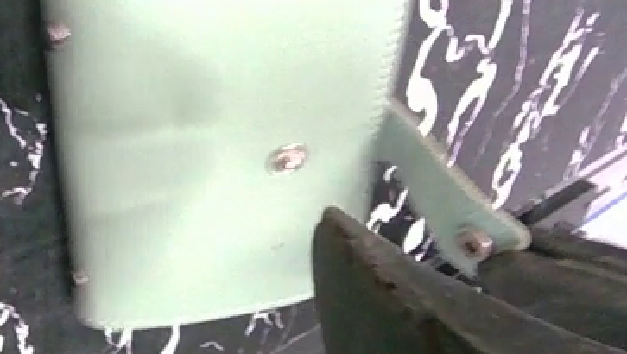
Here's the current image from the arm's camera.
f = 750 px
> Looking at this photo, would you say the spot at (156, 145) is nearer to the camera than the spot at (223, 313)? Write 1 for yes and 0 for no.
1
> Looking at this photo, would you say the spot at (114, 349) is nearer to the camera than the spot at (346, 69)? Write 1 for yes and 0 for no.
0
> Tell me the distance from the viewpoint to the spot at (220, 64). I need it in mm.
Around 160 mm.
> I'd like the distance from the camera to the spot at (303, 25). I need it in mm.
Close to 163 mm.
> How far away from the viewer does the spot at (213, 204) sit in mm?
184 mm.
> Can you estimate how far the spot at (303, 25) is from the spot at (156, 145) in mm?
approx 42 mm
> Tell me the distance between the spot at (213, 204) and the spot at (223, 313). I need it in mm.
~40 mm
